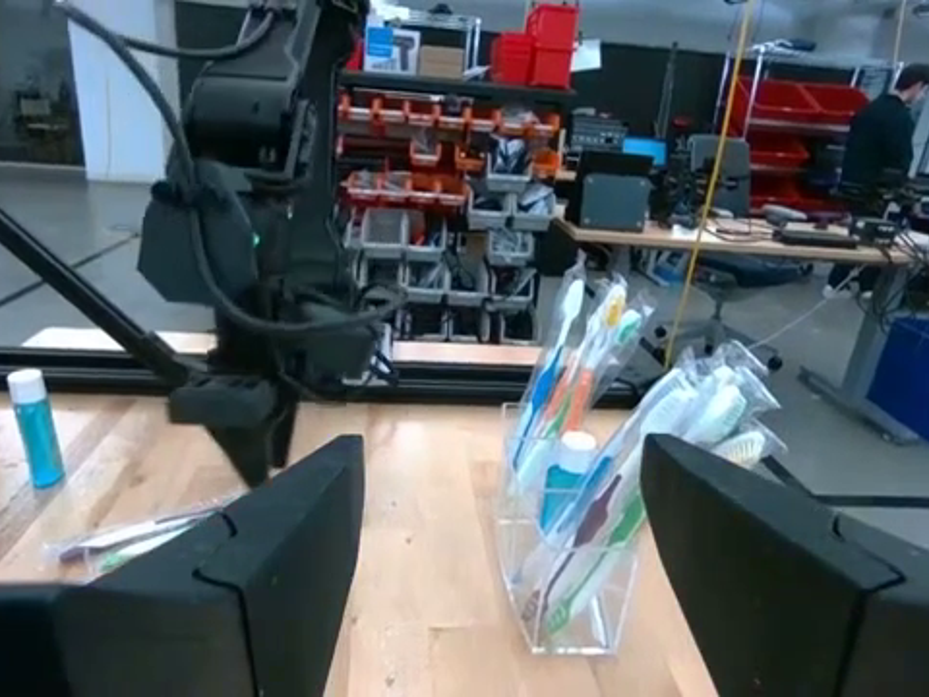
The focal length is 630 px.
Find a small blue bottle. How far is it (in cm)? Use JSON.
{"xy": [28, 390], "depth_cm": 46.3}
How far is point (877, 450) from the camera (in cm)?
244.1
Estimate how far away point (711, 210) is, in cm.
266.8
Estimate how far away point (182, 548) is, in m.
0.065
